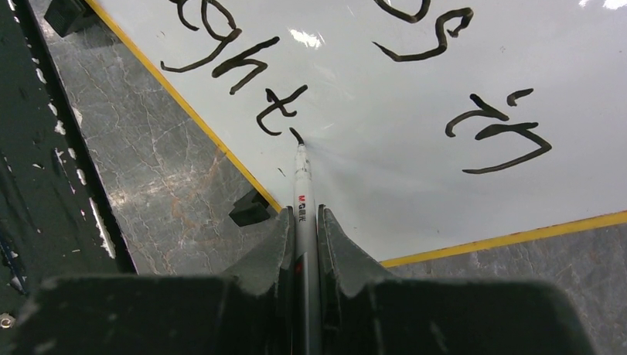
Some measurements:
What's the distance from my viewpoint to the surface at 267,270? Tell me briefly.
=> The surface at 267,270 sits about 3.1 inches away.
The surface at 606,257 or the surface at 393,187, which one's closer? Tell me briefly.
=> The surface at 393,187 is closer to the camera.
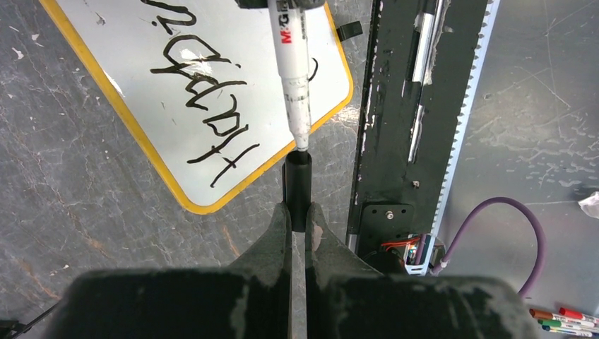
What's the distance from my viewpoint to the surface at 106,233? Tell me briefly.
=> The surface at 106,233 sits about 15.3 inches away.
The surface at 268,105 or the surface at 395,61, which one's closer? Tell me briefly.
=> The surface at 268,105 is closer to the camera.
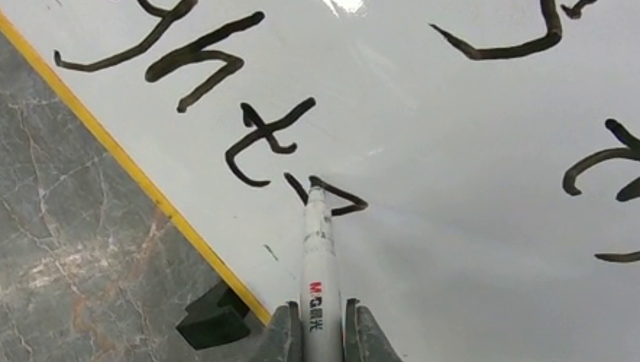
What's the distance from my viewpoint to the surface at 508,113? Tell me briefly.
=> The surface at 508,113 sits about 6.1 inches away.
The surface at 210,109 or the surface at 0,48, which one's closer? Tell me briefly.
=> The surface at 210,109 is closer to the camera.
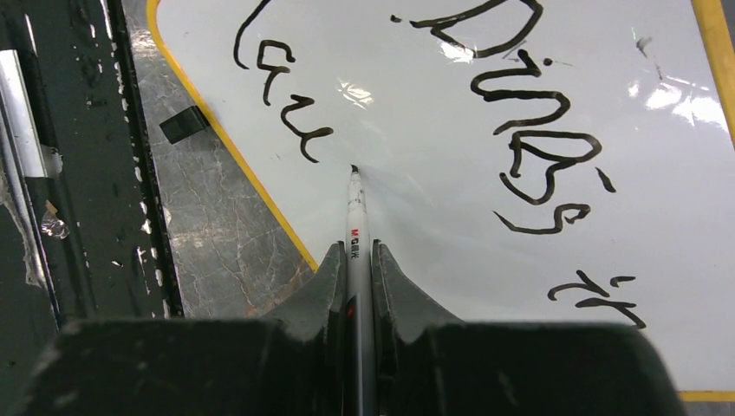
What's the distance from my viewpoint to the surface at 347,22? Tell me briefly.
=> The surface at 347,22 sits about 6.2 inches away.
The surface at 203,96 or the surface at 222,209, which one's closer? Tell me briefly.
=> The surface at 203,96 is closer to the camera.
